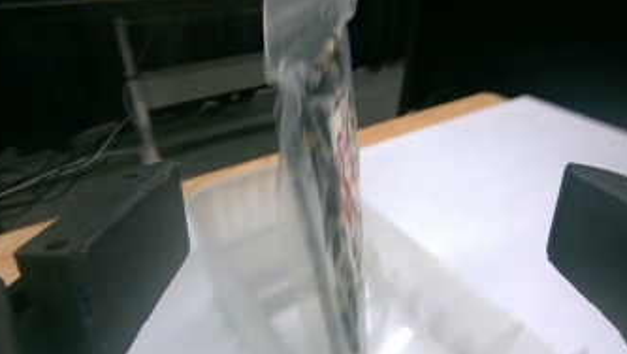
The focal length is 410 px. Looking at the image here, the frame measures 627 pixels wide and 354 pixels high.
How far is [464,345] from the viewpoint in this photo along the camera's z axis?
0.890 feet

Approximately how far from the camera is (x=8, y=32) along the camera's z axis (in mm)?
1671

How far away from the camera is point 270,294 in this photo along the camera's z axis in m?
0.327

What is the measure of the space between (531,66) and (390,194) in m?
1.126

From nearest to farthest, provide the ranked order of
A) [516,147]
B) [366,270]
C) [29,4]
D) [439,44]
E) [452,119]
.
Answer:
[366,270] → [516,147] → [452,119] → [29,4] → [439,44]

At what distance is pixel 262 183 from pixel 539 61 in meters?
1.272

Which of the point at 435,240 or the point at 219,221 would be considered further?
the point at 435,240

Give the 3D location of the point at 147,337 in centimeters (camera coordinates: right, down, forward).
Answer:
(-11.9, 11.7, 29.8)

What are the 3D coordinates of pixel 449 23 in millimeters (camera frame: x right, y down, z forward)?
(481, -543, 1431)

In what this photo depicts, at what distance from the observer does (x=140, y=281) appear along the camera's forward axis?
7.9 cm

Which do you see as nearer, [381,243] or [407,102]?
[381,243]

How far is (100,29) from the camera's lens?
1843 millimetres

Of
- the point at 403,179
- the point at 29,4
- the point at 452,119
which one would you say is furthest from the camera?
the point at 29,4

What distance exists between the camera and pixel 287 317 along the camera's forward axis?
12.25 inches

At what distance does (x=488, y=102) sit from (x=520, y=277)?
45.4 cm

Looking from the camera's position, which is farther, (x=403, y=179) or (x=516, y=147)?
(x=516, y=147)

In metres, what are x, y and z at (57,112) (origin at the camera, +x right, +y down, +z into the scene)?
(-1.134, -0.287, 1.883)

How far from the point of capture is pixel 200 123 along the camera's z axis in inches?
82.66

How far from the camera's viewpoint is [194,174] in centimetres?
168.1

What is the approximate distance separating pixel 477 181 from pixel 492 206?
48 millimetres

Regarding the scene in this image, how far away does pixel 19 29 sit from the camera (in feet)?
5.542

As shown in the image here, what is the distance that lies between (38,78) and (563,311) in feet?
6.798
